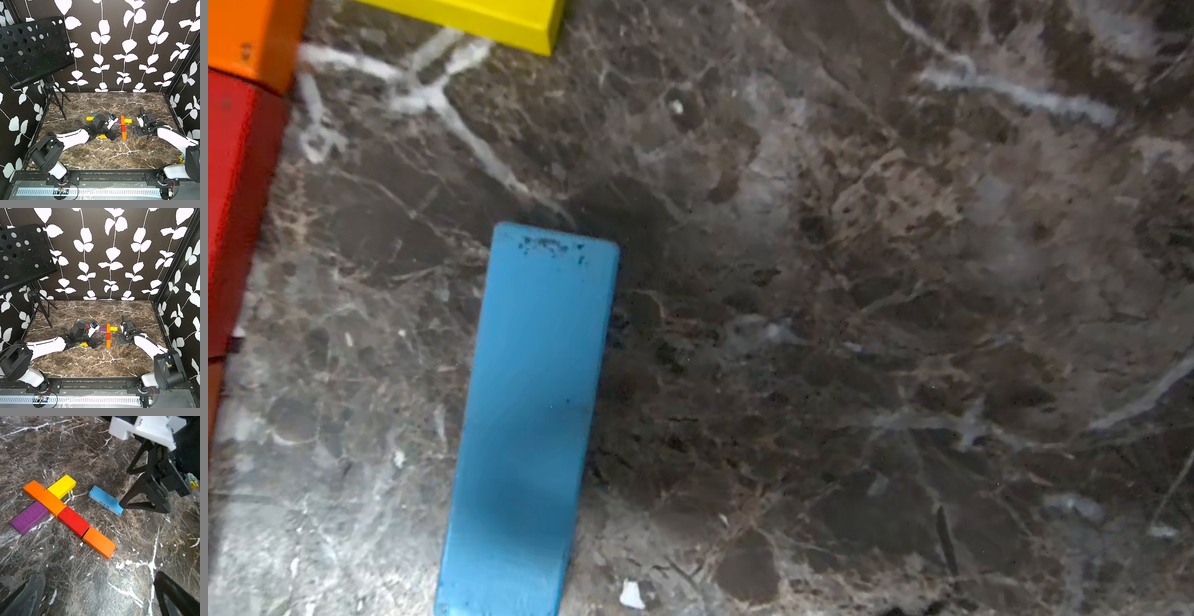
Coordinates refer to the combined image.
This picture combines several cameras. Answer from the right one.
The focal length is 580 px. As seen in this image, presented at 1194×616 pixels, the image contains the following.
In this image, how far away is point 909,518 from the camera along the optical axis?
0.158 m

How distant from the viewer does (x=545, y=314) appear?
0.409 feet

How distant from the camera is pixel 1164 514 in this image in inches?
6.68

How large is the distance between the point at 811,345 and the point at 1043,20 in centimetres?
9.1

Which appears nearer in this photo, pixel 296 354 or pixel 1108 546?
pixel 296 354

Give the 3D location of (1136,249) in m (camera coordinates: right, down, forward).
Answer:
(0.102, -0.013, 0.166)

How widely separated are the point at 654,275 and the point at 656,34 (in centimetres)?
5.4

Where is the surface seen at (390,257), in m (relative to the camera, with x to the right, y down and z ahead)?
(-0.077, -0.012, 0.131)

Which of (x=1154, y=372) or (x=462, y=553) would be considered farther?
(x=1154, y=372)

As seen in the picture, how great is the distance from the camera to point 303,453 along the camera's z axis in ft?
0.421

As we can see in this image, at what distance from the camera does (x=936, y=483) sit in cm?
15.9

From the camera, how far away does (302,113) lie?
0.413ft

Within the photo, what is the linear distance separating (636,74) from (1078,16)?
106mm

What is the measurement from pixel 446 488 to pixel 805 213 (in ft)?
0.359

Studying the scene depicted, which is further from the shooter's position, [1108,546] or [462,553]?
[1108,546]

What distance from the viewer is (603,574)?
0.470 ft

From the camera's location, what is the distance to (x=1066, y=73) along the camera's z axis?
0.529 ft
